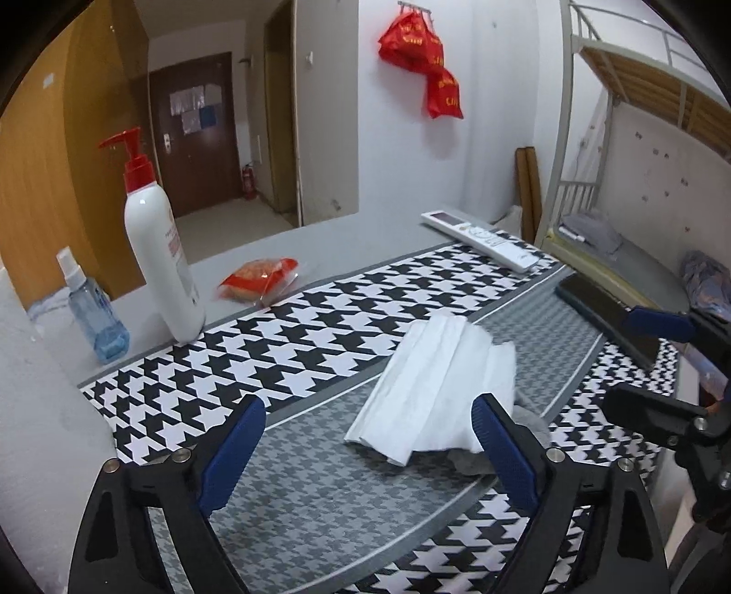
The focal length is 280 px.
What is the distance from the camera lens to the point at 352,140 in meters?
1.103

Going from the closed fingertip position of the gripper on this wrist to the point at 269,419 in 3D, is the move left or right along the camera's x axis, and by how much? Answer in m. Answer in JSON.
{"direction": "left", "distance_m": 0.067}

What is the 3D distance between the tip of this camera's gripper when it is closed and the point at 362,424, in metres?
0.039

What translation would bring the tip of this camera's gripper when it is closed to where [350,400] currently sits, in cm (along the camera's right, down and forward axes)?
(-1.2, 2.2, 5.9)

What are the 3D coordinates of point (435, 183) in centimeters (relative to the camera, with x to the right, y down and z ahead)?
(38.1, -75.6, 142.4)

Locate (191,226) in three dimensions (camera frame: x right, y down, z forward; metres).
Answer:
(-1.911, -0.988, 2.504)

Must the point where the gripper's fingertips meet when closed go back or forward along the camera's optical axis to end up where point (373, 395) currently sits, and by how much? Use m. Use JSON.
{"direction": "forward", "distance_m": 0.050}

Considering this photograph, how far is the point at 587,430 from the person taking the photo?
6.10 inches

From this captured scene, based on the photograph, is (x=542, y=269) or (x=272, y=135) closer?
(x=542, y=269)

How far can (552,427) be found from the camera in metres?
0.162

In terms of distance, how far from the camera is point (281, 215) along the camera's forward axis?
2.525 meters

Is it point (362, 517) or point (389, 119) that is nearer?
point (362, 517)

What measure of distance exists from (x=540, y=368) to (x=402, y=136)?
51.71 inches

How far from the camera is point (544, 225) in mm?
1107

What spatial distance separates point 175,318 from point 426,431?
220 mm

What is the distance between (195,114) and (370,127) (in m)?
2.778

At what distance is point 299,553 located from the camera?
0.358 feet

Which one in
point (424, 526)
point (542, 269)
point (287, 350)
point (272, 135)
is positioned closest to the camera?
point (424, 526)

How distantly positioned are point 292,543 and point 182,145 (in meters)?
3.761

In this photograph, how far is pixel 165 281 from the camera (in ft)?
0.606

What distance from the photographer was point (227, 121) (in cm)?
245.8

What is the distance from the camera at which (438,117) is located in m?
1.163

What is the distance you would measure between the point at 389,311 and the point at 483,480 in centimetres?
16.8

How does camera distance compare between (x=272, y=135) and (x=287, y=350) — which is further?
(x=272, y=135)

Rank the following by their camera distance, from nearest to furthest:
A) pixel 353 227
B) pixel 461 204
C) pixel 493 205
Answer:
pixel 353 227 < pixel 461 204 < pixel 493 205

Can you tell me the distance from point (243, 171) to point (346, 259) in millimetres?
3435

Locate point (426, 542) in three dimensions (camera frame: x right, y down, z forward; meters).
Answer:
(0.032, 0.122, 0.115)
